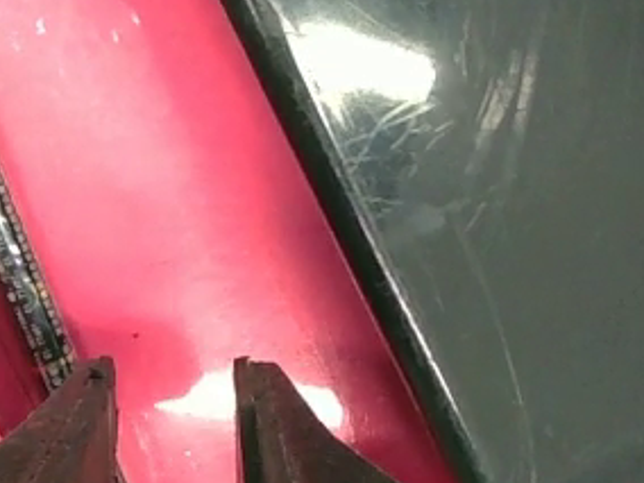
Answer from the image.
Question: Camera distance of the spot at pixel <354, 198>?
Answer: 0.138m

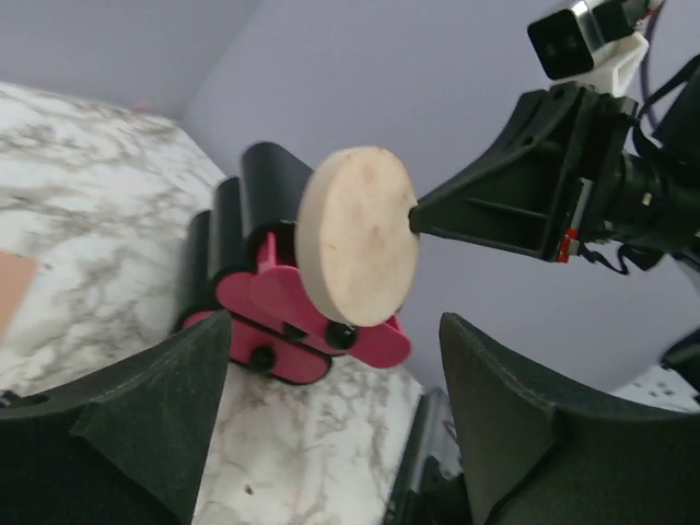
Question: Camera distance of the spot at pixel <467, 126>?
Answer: 0.729m

